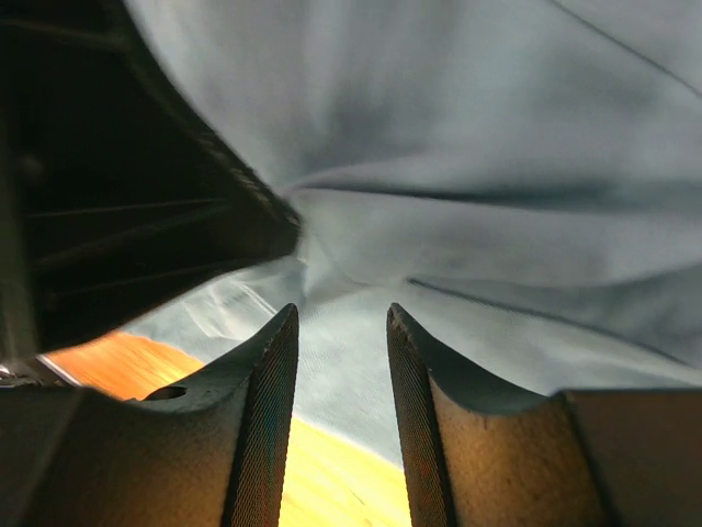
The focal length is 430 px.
pixel (124, 396) z-depth - 0.332 meters.
depth to pixel (167, 52) - 0.178 meters.
farther one between pixel (135, 184) and pixel (485, 320) - Pixel (485, 320).
